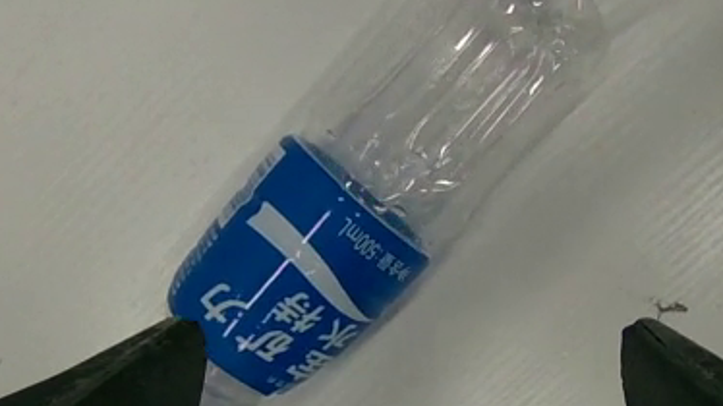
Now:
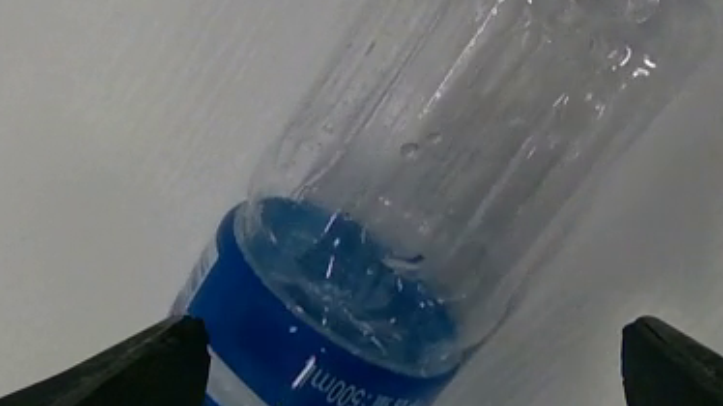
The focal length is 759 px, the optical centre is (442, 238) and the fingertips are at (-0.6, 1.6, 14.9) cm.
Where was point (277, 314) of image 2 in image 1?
[331, 186]
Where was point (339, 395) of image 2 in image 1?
[363, 245]
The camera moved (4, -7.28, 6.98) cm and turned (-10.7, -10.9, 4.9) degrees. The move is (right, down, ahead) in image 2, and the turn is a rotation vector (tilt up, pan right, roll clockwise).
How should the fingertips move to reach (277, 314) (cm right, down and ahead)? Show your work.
Same point in image 1: (331, 186)
Lens distortion: small
Without the rotation = (331, 186) rotated by (10.7, 10.9, -4.9) degrees = (465, 45)
Shift in y = 45 - 314 = -269 px
Pixels from centre = 45 - 238 = -193 px
Depth = (focal length * move down - pixels from centre * move ahead) / shift = (759 * (-7.28) - (-193) * 6.98) / (-269) = (-5525.52 - (-1347.14)) / (-269) = -4178.38 / (-269) = 15.5 cm
Right of the camera = (x - centre x) * depth / focal length = (277 - 442) * 15.5 / 759 = -3.4 cm
Down from the camera = (y - centre y) * depth / focal length = (314 - 238) * 15.5 / 759 = 1.6 cm
Offset = (right, down, depth) - fingertips = (-3.4, 1.6, 15.5) - (-0.6, 1.6, 14.9) = (-2.8, 0.0, 0.6) cm
If I closed now, would that point be between the fingertips? maybe
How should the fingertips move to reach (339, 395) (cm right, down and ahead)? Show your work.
Same point in image 1: (363, 245)
Lens distortion: small
Without the rotation = (363, 245) rotated by (10.7, 10.9, -4.9) degrees = (503, 102)
Shift in y = 102 - 395 = -293 px
Pixels from centre = 102 - 238 = -136 px
Depth = (focal length * move down - pixels from centre * move ahead) / shift = (759 * (-7.28) - (-136) * 6.98) / (-293) = (-5525.52 - (-949.28)) / (-293) = -4576.24 / (-293) = 15.6 cm
Right of the camera = (x - centre x) * depth / focal length = (339 - 442) * 15.6 / 759 = -2.1 cm
Down from the camera = (y - centre y) * depth / focal length = (395 - 238) * 15.6 / 759 = 3.2 cm
Offset = (right, down, depth) - fingertips = (-2.1, 3.2, 15.6) - (-0.6, 1.6, 14.9) = (-1.5, 1.6, 0.7) cm
If I closed now, would that point be between the fingertips? maybe
